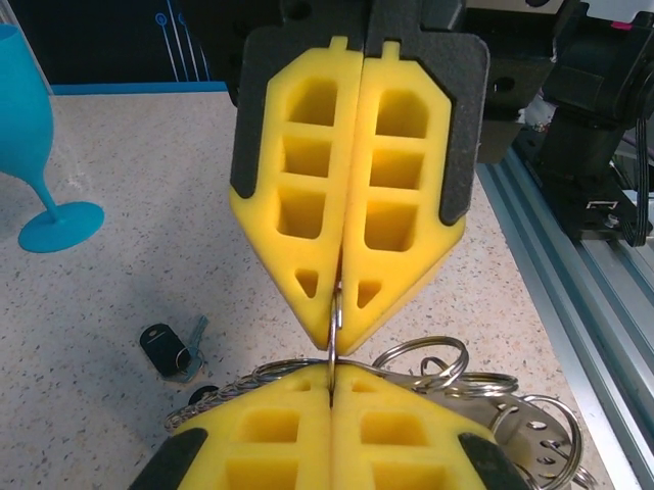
Left/right offset of the black-tagged key at pixel (165,348) with respect to the end effector? In centimetres, please. Format: JSON Use signs: + is left.
=> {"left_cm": 11.4}
Advance the TCP 6 centimetres along its approach direction: would it remain short of the black-tagged key at pixel (165,348)? Format: JSON
=> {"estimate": true}
